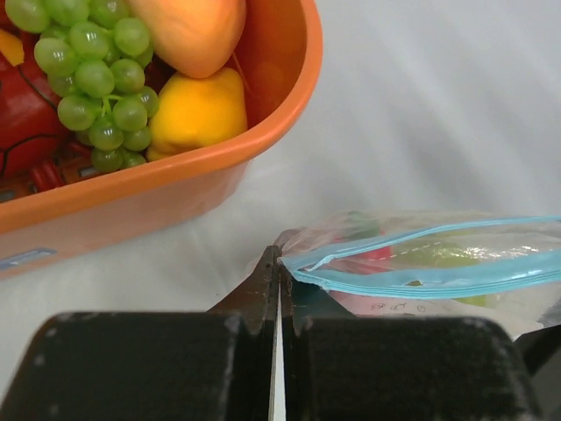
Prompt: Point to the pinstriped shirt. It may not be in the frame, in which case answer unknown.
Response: unknown

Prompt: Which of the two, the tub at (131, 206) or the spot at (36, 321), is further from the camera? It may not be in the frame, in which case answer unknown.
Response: The spot at (36, 321).

